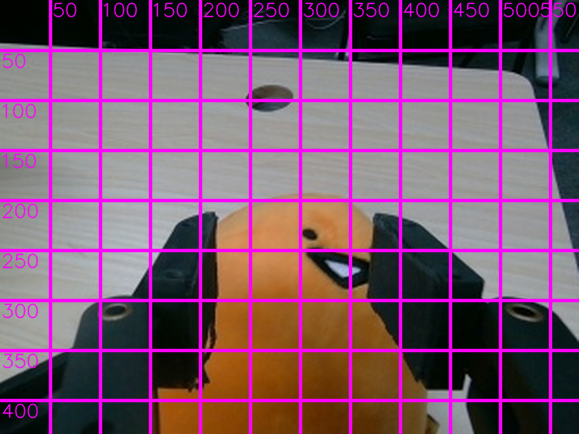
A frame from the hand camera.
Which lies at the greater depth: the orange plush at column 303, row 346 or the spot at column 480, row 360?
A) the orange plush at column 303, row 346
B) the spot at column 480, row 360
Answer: A)
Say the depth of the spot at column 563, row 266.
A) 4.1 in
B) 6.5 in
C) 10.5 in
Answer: C)
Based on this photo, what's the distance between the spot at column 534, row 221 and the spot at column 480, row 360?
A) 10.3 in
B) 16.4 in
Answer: A)
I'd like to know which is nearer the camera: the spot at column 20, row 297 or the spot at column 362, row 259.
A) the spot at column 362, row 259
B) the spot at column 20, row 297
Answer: A)
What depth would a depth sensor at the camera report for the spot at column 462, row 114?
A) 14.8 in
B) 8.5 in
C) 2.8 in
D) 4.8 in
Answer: A)
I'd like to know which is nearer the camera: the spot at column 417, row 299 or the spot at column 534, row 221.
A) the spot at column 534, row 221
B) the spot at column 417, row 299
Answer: B)
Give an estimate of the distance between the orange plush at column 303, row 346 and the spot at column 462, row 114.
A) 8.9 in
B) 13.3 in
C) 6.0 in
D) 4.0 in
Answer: B)
